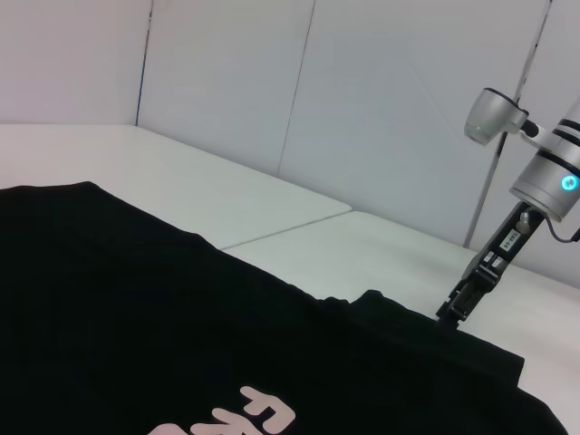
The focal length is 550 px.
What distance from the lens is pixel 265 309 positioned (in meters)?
0.541

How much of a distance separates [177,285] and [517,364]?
34.2cm

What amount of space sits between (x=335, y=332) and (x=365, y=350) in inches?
1.38

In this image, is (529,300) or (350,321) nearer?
(350,321)

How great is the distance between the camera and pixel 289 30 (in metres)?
1.023

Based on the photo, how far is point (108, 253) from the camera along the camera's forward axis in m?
0.580

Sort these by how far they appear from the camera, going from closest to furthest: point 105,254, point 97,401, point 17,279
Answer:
point 97,401, point 17,279, point 105,254

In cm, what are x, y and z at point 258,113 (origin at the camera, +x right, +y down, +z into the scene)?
(-4.9, -21.2, 108.8)

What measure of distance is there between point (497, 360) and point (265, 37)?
0.743 metres

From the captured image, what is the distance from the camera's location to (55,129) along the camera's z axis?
105.8cm

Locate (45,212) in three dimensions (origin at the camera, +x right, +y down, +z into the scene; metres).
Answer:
(-0.275, -0.010, 0.646)

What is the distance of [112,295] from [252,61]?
2.275 feet

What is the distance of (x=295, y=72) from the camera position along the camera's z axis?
1032 mm

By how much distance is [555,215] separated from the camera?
52.4 centimetres

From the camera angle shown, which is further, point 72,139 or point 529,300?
point 72,139

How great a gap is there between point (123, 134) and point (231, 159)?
0.744ft

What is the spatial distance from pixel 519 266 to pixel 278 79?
0.542 metres

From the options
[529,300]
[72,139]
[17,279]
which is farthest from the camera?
[72,139]

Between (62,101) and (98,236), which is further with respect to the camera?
(62,101)

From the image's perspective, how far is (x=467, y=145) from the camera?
90.2cm

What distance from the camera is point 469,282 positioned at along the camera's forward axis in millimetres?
561

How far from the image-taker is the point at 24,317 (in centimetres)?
43.8

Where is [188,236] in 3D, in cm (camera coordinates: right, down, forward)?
(-11.6, 1.8, 67.4)
